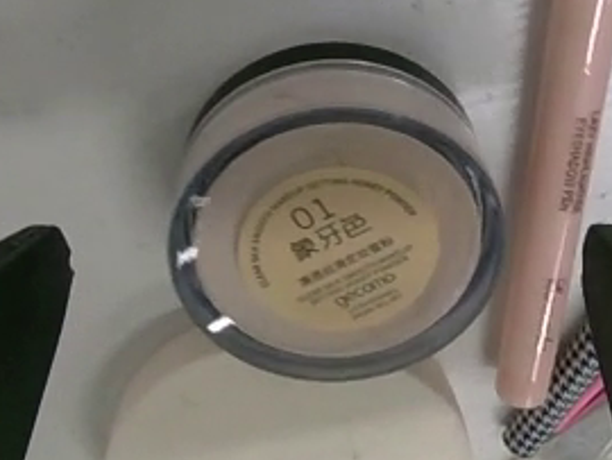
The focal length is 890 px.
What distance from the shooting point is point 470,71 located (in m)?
0.167

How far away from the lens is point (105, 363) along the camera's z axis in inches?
8.25

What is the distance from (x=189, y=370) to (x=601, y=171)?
0.101m

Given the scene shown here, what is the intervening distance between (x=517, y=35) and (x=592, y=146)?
2.7cm

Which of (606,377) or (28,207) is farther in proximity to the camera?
(28,207)

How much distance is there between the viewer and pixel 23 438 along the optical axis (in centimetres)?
13.5

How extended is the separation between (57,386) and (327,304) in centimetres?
8.0

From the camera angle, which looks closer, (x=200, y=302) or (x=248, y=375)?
(x=200, y=302)

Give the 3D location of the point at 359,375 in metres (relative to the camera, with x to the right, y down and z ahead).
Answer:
(0.011, 0.028, 0.178)

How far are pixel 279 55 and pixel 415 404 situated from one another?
0.089m

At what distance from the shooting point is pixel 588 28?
6.19 inches

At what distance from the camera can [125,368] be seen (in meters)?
0.211

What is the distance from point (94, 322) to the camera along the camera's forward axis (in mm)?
202

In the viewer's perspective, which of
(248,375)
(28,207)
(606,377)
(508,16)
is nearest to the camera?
(606,377)

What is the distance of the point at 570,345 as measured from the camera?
0.675 feet

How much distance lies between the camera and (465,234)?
160 mm

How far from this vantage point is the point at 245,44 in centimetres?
16.4

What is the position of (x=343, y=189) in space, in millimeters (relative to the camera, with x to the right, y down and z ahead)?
(7, -7, 154)

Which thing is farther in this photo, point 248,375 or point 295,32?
point 248,375

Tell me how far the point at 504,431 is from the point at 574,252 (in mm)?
59

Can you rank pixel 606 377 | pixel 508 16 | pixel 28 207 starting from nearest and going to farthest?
pixel 606 377 → pixel 508 16 → pixel 28 207

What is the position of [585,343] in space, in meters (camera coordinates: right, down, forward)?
(0.064, 0.026, 0.203)

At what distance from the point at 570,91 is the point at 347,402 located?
3.48 inches
